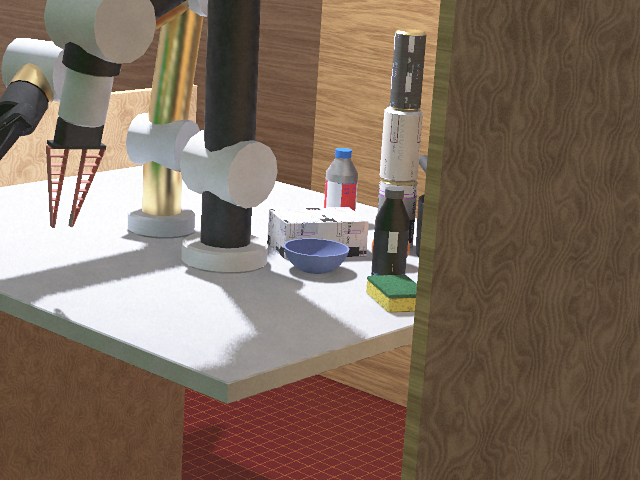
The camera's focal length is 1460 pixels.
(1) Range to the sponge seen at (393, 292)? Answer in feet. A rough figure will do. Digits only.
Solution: 7
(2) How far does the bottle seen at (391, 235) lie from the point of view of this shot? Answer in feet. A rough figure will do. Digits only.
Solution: 7
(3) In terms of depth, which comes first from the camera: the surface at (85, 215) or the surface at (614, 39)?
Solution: surface at (614, 39)
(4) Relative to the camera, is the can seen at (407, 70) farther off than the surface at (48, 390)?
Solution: No.
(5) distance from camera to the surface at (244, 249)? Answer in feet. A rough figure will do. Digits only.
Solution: 8
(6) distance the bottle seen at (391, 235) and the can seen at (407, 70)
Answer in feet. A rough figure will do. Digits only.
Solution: 1
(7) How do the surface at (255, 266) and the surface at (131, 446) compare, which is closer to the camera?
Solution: surface at (255, 266)
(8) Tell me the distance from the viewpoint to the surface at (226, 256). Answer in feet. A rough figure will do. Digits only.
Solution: 8
